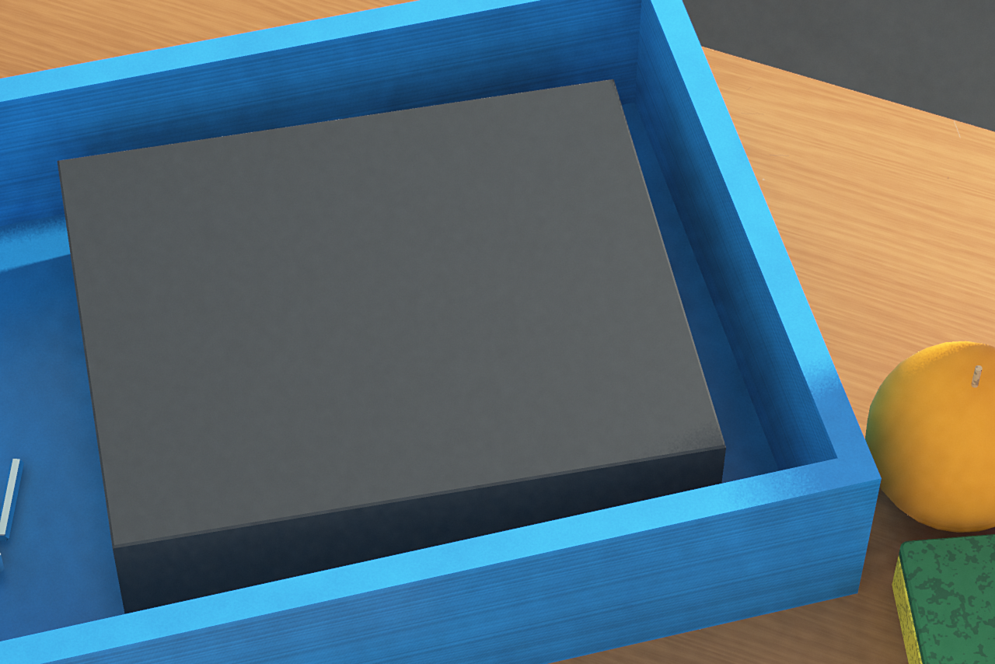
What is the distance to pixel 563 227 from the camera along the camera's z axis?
41.88 inches

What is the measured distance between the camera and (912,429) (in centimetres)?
101.4

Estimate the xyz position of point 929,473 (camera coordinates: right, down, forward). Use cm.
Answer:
(15.4, 5.1, 101.2)

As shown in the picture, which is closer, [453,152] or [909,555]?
[909,555]

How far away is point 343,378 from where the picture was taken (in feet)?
3.35

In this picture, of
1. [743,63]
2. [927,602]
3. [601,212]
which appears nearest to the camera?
[927,602]

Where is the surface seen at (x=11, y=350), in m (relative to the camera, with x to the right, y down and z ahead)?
(-0.188, 0.007, 1.098)

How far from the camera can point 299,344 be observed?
103.0cm

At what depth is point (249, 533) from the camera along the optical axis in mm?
987

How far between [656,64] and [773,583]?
228 mm

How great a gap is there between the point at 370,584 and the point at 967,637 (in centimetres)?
21.4

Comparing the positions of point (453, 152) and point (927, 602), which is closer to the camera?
point (927, 602)

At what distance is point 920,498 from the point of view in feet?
3.35

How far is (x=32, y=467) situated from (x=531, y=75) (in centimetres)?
25.8

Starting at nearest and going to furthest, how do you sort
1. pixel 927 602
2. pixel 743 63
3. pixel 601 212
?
pixel 927 602
pixel 601 212
pixel 743 63

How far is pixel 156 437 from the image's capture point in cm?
100.4

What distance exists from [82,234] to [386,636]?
7.96 inches

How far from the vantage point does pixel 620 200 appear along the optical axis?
107.2cm

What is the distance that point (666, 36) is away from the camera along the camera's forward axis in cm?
110.3

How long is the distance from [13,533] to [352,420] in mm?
140

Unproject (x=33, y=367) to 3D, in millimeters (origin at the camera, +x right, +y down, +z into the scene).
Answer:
(-179, 14, 1094)

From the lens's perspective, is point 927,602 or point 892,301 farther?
point 892,301

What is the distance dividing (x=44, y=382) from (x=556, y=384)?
0.21 metres
